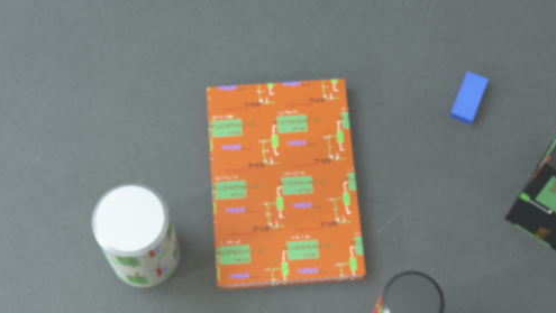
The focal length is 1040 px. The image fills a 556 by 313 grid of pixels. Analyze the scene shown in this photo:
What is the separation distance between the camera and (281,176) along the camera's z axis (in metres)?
1.020

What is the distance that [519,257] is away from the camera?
101.1cm

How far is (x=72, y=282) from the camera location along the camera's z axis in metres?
0.999

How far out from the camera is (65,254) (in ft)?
3.309

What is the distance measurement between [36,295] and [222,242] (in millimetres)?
184

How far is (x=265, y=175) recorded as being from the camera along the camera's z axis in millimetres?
1020

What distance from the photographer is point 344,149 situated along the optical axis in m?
1.030

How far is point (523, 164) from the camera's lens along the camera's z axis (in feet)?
3.428

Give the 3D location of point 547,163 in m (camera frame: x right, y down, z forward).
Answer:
(0.227, 0.006, 0.870)

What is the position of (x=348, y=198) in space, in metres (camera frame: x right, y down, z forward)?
(0.069, 0.041, 1.012)

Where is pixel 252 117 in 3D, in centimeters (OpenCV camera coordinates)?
(-2.6, -4.0, 104.1)

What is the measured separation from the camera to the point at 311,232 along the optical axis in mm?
1000

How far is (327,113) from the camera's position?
3.423 feet

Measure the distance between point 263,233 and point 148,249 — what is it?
0.482ft
